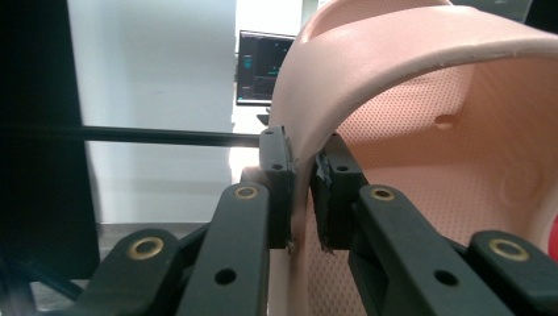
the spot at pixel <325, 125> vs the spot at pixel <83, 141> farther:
spot at pixel <83, 141>
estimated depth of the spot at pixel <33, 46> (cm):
84.4
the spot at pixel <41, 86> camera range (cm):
87.0
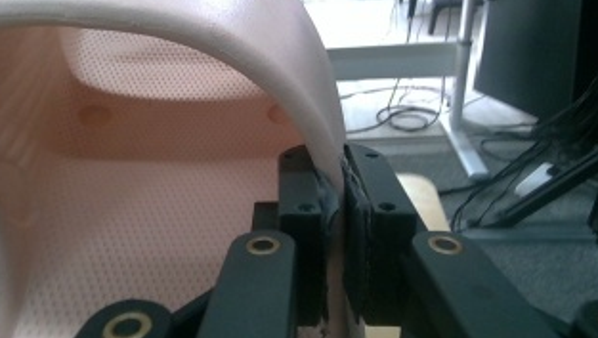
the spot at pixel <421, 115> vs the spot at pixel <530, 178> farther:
spot at pixel <421, 115>
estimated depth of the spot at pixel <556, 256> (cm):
115.6
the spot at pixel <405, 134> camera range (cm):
181.6
